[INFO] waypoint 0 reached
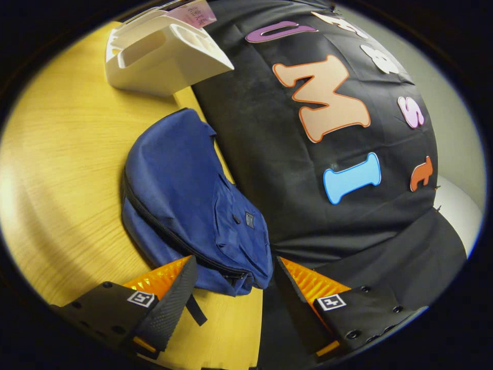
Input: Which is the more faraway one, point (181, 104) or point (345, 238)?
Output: Point (345, 238).
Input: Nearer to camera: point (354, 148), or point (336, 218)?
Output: Point (354, 148).
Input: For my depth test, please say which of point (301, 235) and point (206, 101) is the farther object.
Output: Point (301, 235).
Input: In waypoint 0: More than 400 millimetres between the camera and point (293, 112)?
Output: Yep.
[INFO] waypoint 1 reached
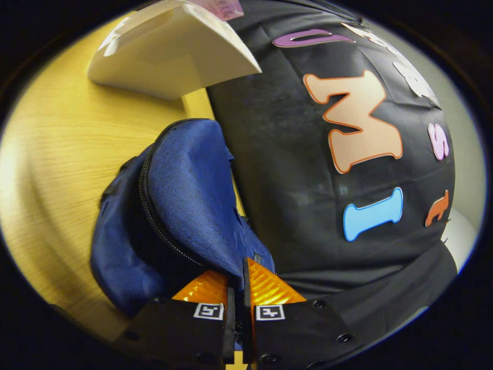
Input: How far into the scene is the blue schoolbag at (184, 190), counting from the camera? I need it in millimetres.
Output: 94 millimetres.
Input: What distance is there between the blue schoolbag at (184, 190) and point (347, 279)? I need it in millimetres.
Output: 873 millimetres.
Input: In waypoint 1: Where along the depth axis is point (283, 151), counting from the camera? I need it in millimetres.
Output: 525 millimetres.
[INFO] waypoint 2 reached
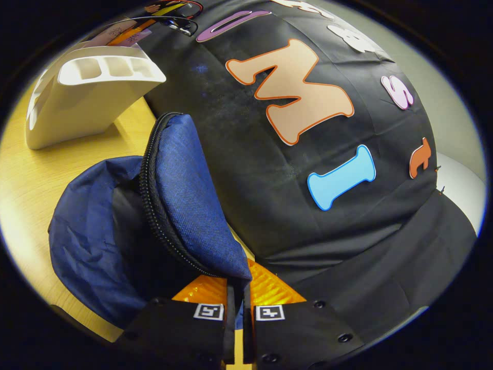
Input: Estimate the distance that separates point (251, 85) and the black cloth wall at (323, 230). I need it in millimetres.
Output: 677 millimetres.
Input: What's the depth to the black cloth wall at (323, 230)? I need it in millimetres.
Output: 618 millimetres.
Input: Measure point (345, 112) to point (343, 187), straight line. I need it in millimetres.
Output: 308 millimetres.
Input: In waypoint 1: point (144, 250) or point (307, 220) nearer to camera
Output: Point (144, 250).
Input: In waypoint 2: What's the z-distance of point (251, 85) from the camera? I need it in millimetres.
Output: 449 millimetres.
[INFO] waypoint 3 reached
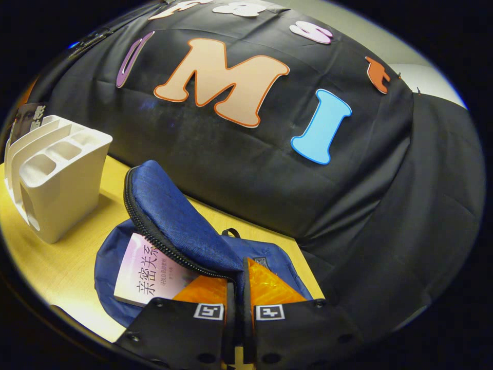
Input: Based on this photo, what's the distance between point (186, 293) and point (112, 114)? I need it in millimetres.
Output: 740 millimetres.
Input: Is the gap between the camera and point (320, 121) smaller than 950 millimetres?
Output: Yep.
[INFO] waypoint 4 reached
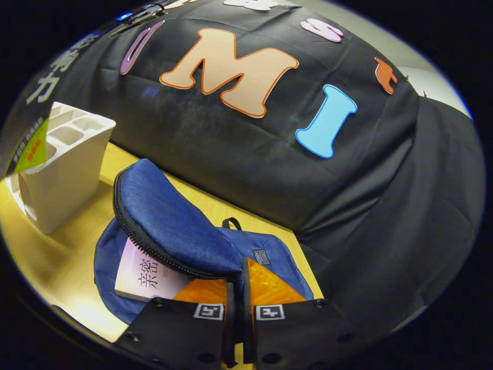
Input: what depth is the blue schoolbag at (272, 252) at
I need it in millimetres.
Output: 326 millimetres.
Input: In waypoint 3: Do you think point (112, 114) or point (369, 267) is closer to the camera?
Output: Point (112, 114).
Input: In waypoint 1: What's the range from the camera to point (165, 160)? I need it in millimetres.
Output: 97 millimetres.
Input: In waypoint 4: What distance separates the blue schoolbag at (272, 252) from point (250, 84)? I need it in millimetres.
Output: 537 millimetres.
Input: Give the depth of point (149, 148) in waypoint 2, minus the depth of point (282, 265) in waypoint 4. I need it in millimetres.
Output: -200 millimetres.
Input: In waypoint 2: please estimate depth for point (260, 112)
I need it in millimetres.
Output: 484 millimetres.
